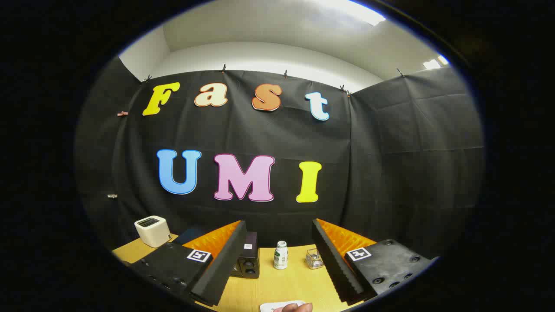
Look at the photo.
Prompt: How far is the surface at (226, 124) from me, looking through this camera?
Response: It's 814 millimeters away.

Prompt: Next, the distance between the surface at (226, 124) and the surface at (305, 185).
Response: Straight line: 672 millimeters.

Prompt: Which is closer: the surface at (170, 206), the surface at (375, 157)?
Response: That's the surface at (170, 206).

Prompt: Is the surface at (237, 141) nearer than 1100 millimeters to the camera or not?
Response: yes

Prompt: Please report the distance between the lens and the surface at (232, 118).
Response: Estimated at 821 millimeters.

